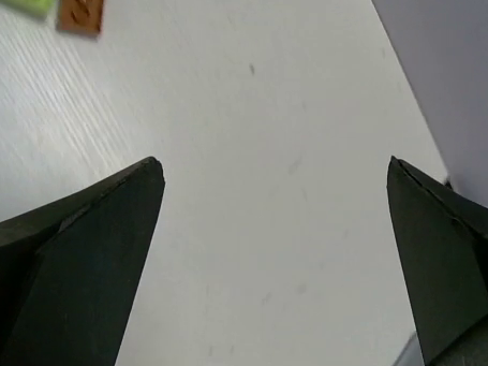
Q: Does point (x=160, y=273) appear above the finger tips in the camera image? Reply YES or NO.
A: NO
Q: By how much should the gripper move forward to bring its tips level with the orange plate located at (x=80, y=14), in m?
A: 0.199 m
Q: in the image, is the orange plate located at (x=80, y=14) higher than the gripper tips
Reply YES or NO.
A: YES
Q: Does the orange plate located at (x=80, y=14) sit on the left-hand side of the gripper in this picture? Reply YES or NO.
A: YES
